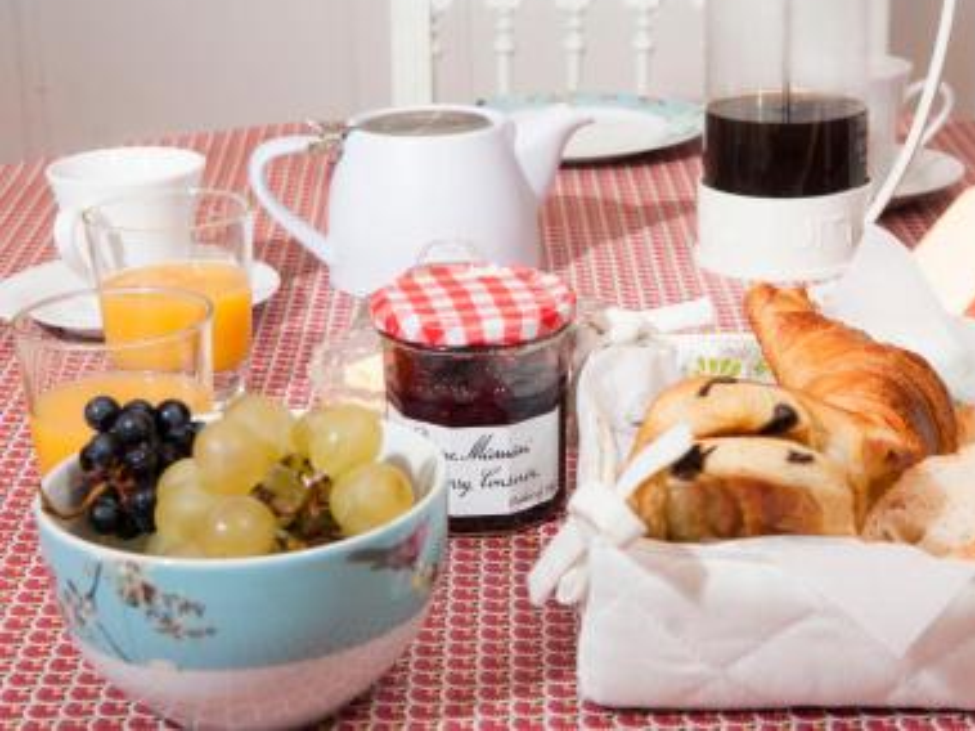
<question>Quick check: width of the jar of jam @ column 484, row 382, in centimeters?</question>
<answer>7 centimeters</answer>
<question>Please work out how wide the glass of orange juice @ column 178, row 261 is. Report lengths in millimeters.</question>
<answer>92 millimeters</answer>
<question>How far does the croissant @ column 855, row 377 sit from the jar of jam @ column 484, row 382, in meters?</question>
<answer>0.15 meters</answer>
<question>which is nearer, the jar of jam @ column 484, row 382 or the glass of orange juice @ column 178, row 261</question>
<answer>The jar of jam</answer>
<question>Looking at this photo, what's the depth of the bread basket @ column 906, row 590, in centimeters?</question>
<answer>96 centimeters</answer>
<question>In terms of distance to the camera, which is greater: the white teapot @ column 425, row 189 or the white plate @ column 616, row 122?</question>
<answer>The white plate</answer>
